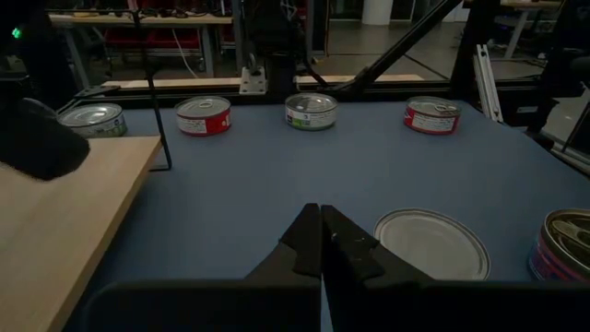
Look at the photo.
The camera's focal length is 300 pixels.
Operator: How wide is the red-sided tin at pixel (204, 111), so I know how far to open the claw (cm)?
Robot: 7.6
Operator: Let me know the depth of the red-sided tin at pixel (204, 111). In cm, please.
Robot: 44.8
